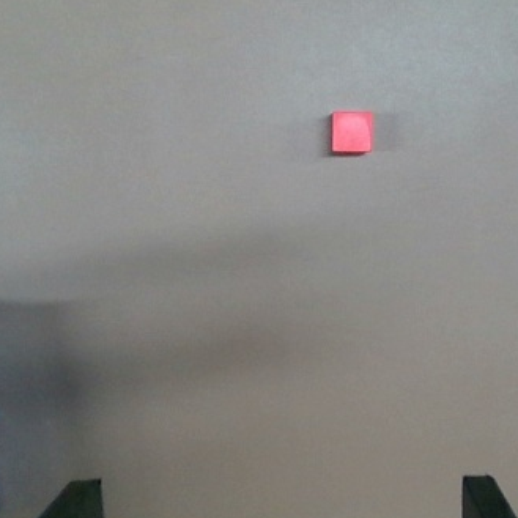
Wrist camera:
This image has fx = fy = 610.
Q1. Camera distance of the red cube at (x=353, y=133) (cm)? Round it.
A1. 54 centimetres

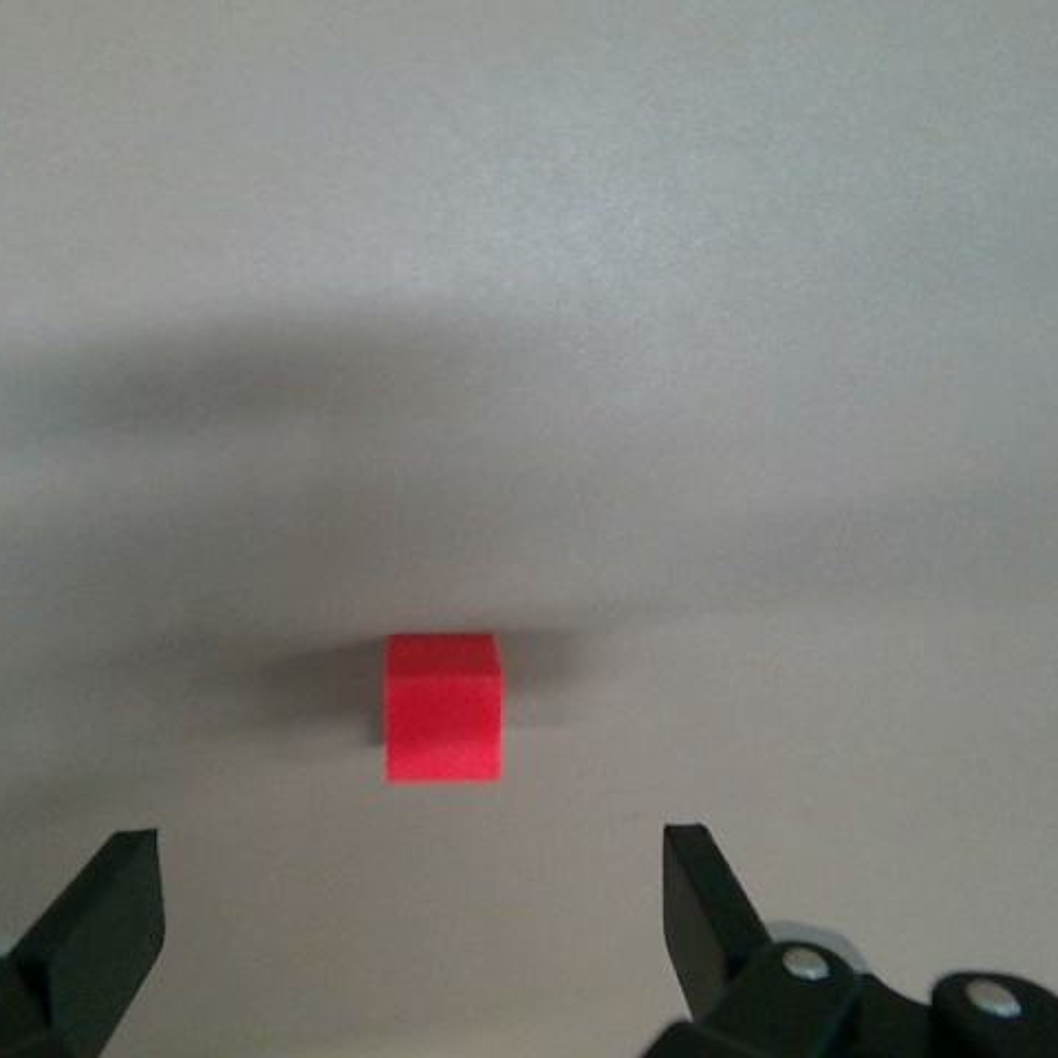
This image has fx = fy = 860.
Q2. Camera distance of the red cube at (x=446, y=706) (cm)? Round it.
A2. 25 centimetres

